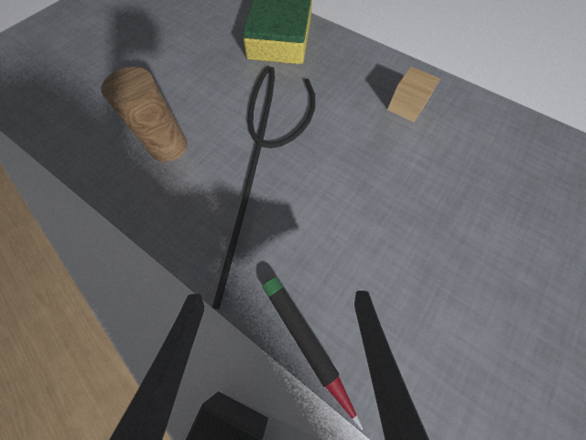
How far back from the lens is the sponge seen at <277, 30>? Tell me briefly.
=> I'd estimate 24.8 cm.
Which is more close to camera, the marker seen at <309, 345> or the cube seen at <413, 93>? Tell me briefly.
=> The marker, I think.
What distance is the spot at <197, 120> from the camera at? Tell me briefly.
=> Depth: 24.1 cm.
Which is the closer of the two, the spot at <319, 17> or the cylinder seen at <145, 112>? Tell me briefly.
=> The cylinder seen at <145, 112>.
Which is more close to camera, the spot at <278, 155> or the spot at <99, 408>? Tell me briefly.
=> It's the spot at <278, 155>.
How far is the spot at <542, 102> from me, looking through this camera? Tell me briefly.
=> 25.2 cm, roughly.
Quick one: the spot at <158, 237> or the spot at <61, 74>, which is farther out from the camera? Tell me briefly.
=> I think the spot at <61, 74>.
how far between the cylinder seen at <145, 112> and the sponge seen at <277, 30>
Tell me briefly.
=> It's about 15.4 cm.
